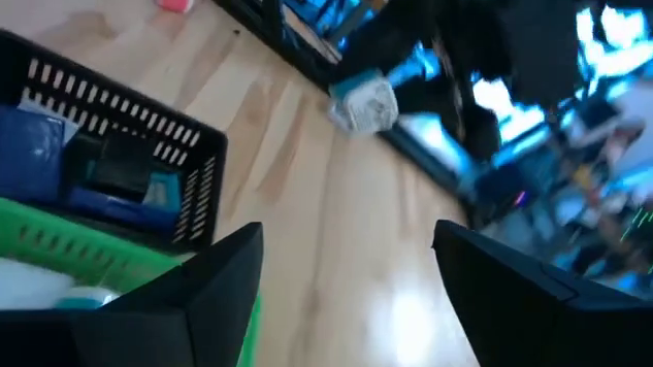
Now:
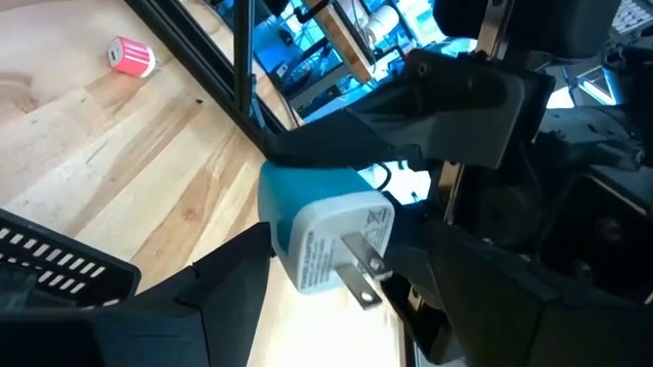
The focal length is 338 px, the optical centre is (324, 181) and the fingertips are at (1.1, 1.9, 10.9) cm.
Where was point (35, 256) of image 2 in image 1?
[149, 127]
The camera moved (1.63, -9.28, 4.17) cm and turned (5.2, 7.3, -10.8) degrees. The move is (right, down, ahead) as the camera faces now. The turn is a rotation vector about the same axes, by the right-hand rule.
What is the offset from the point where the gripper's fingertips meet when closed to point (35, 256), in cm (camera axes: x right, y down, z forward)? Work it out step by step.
In image 1: (149, 127)
Lens distortion: small
With the camera's turn undone = (149, 127) rotated by (-5.2, -7.3, 10.8) degrees = (105, 117)
Shift in y = 117 - 256 = -139 px
Pixels from centre = 117 - 181 = -64 px
Depth = (focal length · move down - pixels from centre · move ahead) / shift = (338 · (-9.28) - (-64) · 4.17) / (-139) = (-3136.64 - (-266.88)) / (-139) = -2869.76 / (-139) = 20.6 cm
Right of the camera ≈ -17.9 cm
Down from the camera ≈ 4.6 cm
From the fingertips = (right, down, depth) - fingertips = (-17.9, 4.6, 20.6) - (1.1, 1.9, 10.9) = (-19.0, 2.7, 9.7) cm
Would closing now pinch that exact spot? no
